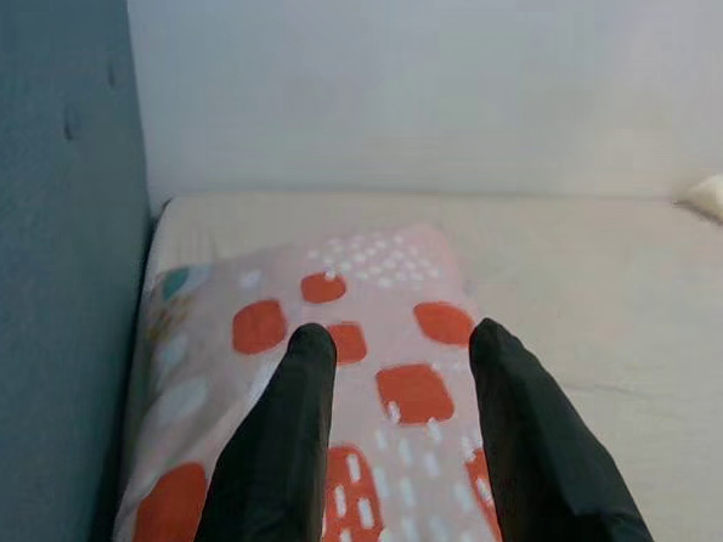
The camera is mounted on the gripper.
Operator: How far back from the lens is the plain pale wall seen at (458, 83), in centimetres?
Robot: 86.4 centimetres.
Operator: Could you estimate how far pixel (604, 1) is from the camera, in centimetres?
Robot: 85.5 centimetres.
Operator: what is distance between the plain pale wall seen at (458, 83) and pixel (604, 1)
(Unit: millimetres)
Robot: 295 millimetres.
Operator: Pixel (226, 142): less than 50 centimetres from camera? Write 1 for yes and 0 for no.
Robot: 0
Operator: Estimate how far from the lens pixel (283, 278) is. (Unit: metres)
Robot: 0.464 metres.
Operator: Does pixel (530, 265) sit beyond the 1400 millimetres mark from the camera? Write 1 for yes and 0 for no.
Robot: 0
